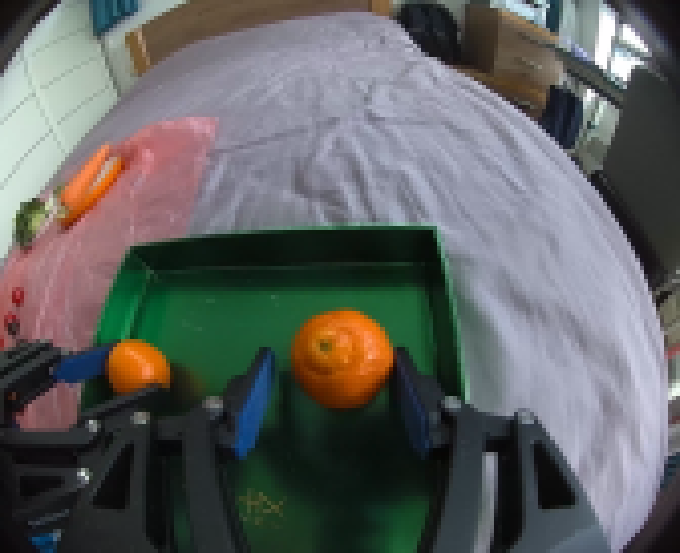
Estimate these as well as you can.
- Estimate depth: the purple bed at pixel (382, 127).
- 250 mm
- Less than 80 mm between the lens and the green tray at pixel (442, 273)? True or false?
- False
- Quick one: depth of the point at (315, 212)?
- 189 mm
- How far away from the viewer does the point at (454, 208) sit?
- 176 mm
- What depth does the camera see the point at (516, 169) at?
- 197 mm
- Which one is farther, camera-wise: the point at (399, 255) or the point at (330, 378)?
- The point at (399, 255)
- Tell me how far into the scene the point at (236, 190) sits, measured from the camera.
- 215 mm
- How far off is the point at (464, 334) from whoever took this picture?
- 128 mm
